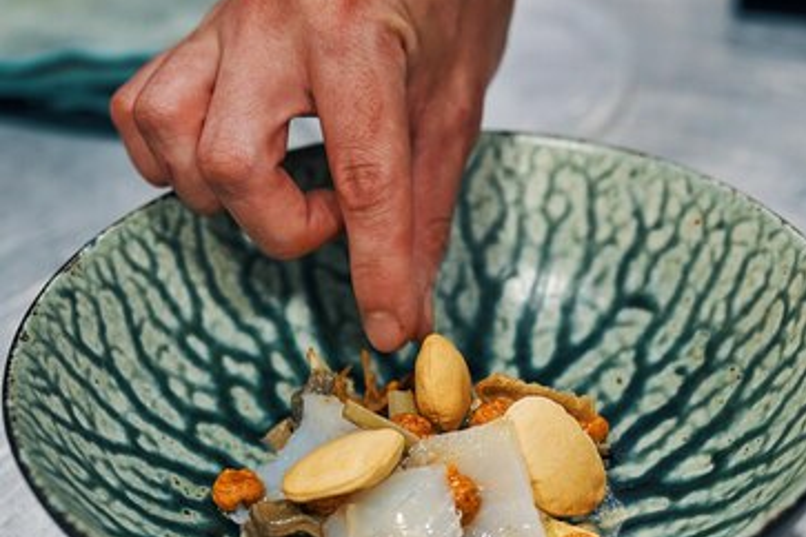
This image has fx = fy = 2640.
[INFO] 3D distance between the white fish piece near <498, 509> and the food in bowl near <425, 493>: 0.9 inches
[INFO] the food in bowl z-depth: 26.4 inches
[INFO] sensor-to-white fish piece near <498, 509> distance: 26.9 inches
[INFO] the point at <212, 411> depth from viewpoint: 29.1 inches
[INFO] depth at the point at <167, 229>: 29.7 inches
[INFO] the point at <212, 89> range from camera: 28.7 inches
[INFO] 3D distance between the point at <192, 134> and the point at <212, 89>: 0.6 inches
